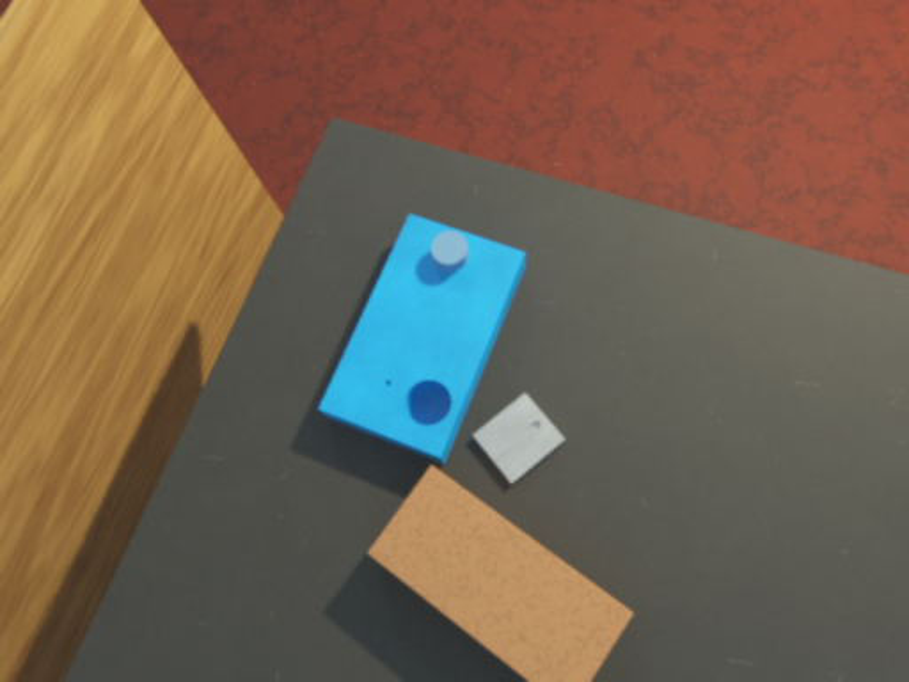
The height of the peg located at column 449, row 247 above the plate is 2 cm.
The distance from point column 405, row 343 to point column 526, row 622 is 27 cm.
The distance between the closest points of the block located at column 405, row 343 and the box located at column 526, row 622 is 1 cm.
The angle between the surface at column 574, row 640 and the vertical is 90°.
